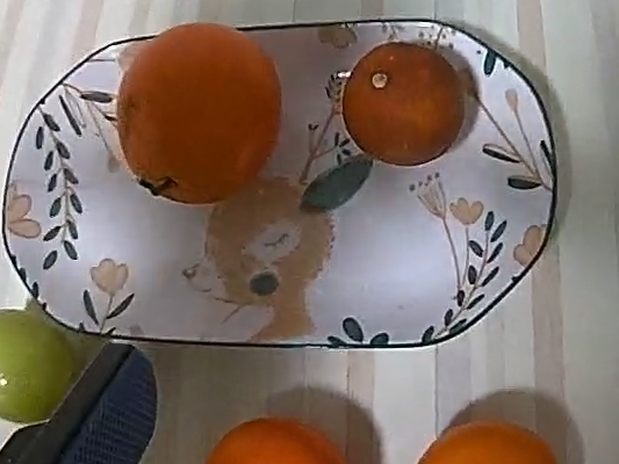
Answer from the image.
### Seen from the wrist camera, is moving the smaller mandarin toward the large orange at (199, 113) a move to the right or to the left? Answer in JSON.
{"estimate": "left"}

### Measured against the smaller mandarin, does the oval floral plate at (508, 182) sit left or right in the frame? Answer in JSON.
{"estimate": "right"}

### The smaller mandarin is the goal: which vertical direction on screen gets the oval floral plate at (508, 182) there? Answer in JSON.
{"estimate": "up"}

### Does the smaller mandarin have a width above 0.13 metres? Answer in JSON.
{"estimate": false}

